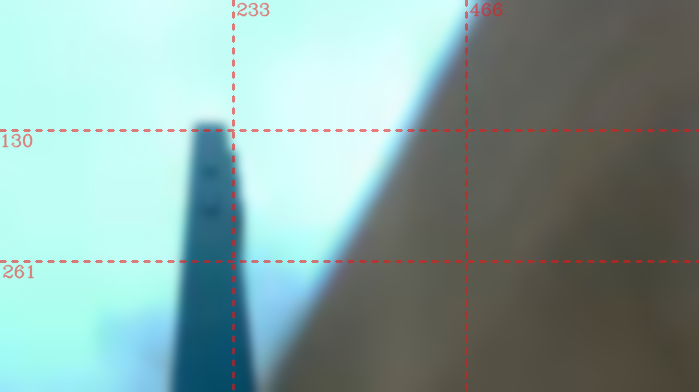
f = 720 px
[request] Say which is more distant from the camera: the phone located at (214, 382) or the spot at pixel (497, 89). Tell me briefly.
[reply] The spot at pixel (497, 89), by depth.
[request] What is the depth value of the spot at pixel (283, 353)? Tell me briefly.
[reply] About 65.3 cm.
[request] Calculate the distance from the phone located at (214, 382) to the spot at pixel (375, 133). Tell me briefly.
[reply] It's about 41.4 cm.
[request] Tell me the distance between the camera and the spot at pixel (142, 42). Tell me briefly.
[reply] Depth: 38.5 cm.
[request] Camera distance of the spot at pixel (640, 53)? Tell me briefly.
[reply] It's roughly 33.4 cm from the lens.
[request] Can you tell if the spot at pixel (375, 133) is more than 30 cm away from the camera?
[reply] yes
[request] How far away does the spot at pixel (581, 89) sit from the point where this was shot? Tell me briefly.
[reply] It's roughly 36.2 cm from the lens.
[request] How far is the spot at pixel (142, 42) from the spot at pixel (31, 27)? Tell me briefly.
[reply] That's roughly 5.8 cm.
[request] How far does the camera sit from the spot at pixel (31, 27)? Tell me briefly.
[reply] Roughly 35.7 cm.
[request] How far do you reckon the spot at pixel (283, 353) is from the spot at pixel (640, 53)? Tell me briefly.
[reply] They're about 42.1 cm apart.
